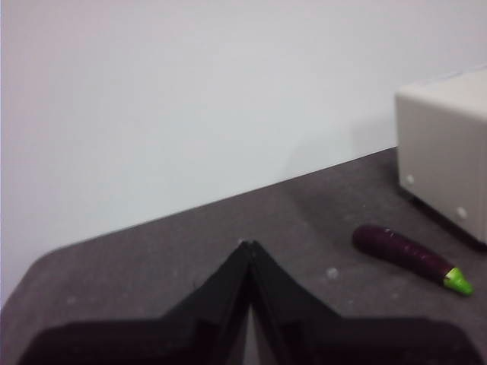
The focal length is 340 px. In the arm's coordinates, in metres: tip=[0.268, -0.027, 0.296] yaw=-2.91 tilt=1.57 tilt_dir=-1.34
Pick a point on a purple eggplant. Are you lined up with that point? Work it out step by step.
Purple eggplant: pixel (406, 255)
Spot straight below the gripper: below the picture
Gap right in the picture ≈ 0.158 m
Gap up in the picture ≈ 0.286 m
Picture right, in the arm's axes = (cos(yaw), sin(yaw)) = (cos(-2.91), sin(-2.91)) = (-0.973, -0.230)
Picture up, in the arm's axes = (-sin(yaw), cos(yaw)) = (0.230, -0.973)
Move = gap right × picture right + gap up × picture up = 0.158 × (-0.973, -0.230) + 0.286 × (0.230, -0.973) = (-0.088, -0.315) m
Goal = tip + move = (0.268, -0.027) + (-0.088, -0.315) = (0.180, -0.342) m
Distance to move = √((-0.088)² + (-0.315)²) = 0.327 m
Lined up (within 0.02 m)? 0.327 ≥ 0.02, so no
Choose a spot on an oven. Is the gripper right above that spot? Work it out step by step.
Oven: pixel (444, 151)
Spot straight below the gripper: below the picture
Gap right in the picture ≈ 0.239 m
Gap up in the picture ≈ 0.343 m
Picture right, in the arm's axes = (cos(yaw), sin(yaw)) = (cos(-2.91), sin(-2.91)) = (-0.973, -0.230)
Picture up, in the arm's axes = (-sin(yaw), cos(yaw)) = (0.230, -0.973)
Move = gap right × picture right + gap up × picture up = 0.239 × (-0.973, -0.230) + 0.343 × (0.230, -0.973) = (-0.154, -0.389) m
Goal = tip + move = (0.268, -0.027) + (-0.154, -0.389) = (0.114, -0.416) m
Distance to move = √((-0.154)² + (-0.389)²) = 0.418 m
Lined up (within 0.02 m)? 0.418 ≥ 0.02, so no
